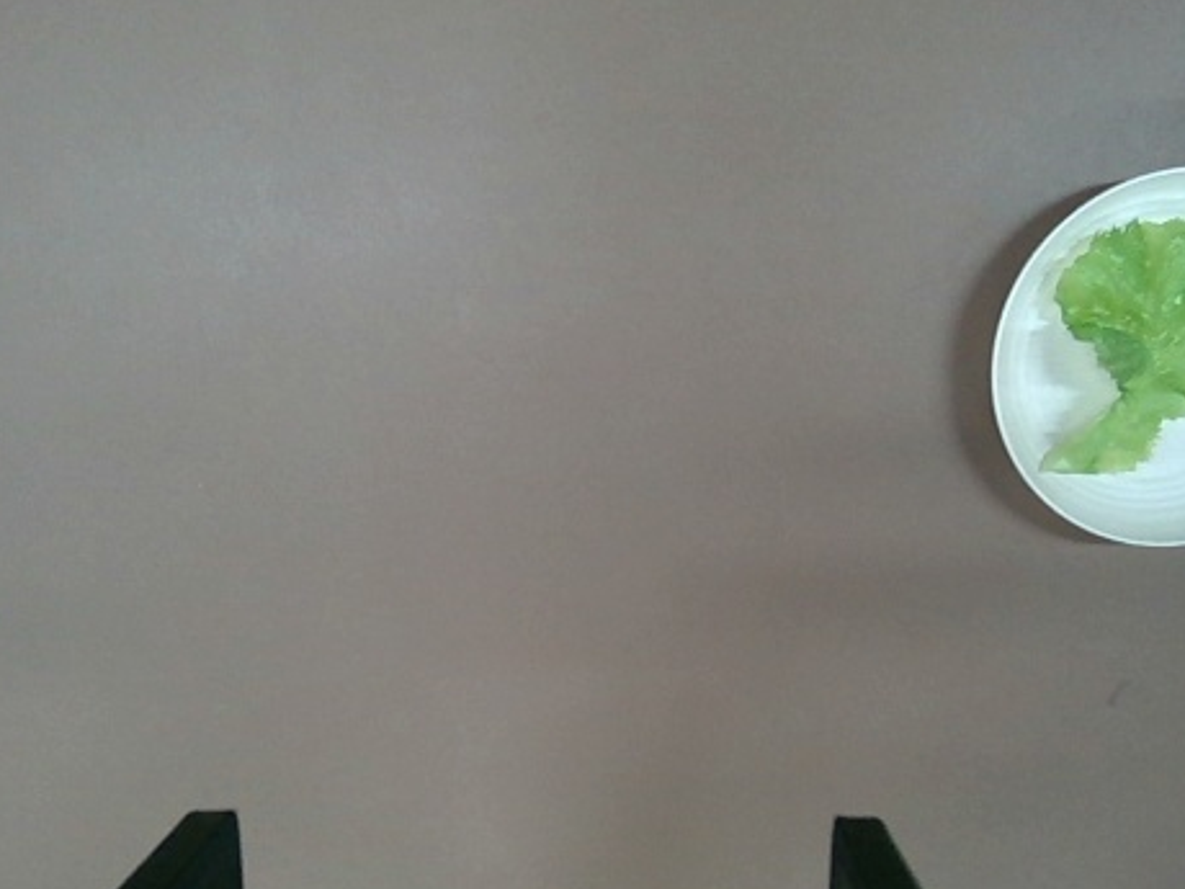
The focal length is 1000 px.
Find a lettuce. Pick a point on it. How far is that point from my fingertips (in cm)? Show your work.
Where the fingertips would meet: pixel (535, 873), depth ≈ 16.4 cm
Lettuce: pixel (1157, 331), depth ≈ 60.0 cm
Forward = object depth − fingertip depth = 60.0 − 16.4 = 43.6 cm
Right of the fingertips ≈ 34.9 cm
Down from the fingertips ≈ -16.2 cm
Straight-line distance = √(forward² + right² + down²) = √(43.6² + 34.9² + (-16.2)²) = 58.1 cm
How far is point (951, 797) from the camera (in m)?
0.684
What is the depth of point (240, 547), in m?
0.656
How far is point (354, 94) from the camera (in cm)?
59.8
